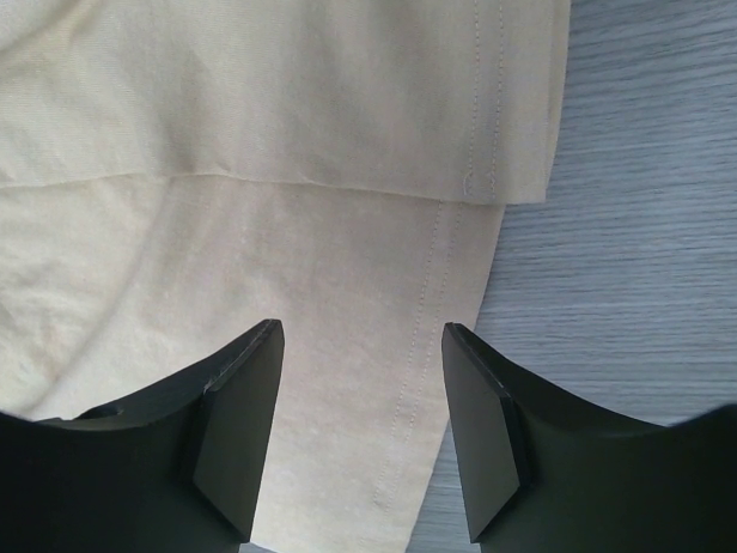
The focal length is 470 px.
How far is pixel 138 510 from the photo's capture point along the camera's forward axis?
0.062m

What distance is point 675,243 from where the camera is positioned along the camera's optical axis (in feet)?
0.483

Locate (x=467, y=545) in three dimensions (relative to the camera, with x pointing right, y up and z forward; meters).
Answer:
(0.046, -0.126, 0.218)

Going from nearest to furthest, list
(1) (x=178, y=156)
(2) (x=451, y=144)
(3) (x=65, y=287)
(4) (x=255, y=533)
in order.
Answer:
(2) (x=451, y=144) → (1) (x=178, y=156) → (3) (x=65, y=287) → (4) (x=255, y=533)

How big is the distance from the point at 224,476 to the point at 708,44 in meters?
0.162

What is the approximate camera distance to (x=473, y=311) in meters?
0.172

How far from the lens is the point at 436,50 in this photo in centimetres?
14.3

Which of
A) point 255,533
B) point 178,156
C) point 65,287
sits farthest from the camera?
point 255,533

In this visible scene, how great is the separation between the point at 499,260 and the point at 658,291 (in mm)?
52

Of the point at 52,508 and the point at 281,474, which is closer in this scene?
the point at 52,508

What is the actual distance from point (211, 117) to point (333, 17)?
56 millimetres

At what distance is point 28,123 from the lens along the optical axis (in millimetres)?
185

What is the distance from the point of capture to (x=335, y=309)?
0.185 metres

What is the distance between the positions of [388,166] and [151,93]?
0.091m

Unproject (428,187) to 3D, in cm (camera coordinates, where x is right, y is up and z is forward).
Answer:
(2.0, 3.0, 15.9)

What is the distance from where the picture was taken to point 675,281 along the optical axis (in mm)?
152

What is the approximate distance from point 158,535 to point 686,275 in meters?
0.161

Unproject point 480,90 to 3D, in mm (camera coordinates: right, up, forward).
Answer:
(35, 57, 144)

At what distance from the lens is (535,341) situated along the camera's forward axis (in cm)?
17.1

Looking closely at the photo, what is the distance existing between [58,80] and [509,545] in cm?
20.9

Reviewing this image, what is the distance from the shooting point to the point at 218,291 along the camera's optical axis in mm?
195

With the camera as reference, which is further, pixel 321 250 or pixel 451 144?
pixel 321 250
